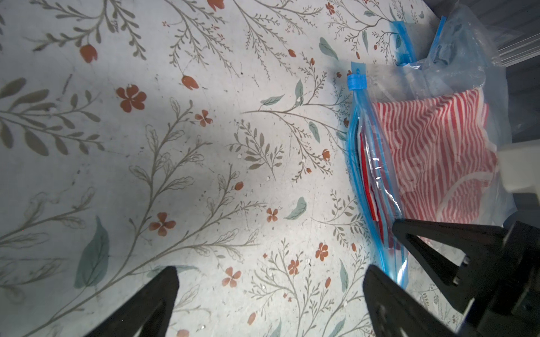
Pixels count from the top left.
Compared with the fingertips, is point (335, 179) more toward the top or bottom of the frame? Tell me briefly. Point (335, 179) is closer to the top edge than the fingertips.
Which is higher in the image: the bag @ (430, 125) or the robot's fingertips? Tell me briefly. The bag @ (430, 125) is higher in the image.
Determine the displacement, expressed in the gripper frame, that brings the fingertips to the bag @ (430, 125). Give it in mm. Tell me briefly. 217 mm to the right, 21 mm up and 190 mm forward to reach the bag @ (430, 125).
